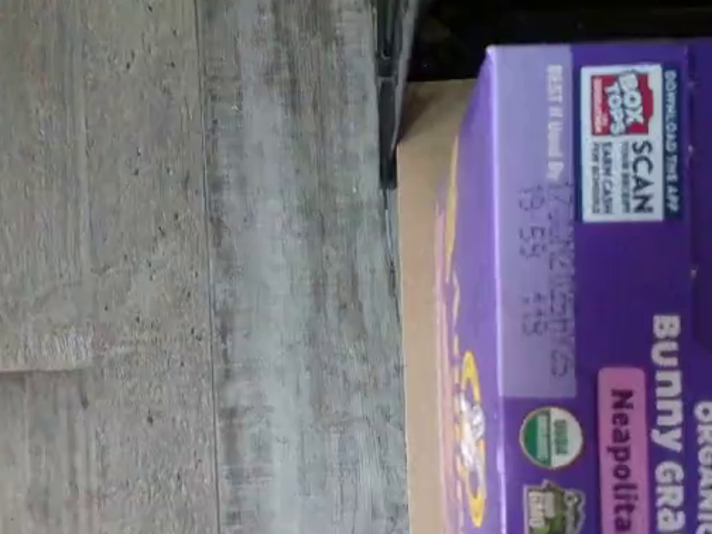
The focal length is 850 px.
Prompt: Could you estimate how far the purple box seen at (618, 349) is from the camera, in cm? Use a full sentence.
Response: From the lens, the purple box seen at (618, 349) is about 13.4 cm away.

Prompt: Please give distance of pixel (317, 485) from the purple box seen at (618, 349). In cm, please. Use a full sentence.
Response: The straight-line distance between pixel (317, 485) and the purple box seen at (618, 349) is 29.2 cm.

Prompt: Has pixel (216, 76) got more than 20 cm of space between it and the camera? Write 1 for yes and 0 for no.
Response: 1

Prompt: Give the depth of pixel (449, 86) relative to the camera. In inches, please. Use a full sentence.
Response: Seen from the camera, pixel (449, 86) lies at a depth of 13.4 in.

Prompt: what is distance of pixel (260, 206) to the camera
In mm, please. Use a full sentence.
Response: The range from the camera to pixel (260, 206) is 413 mm.

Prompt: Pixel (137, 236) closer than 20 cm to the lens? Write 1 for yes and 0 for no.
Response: 0

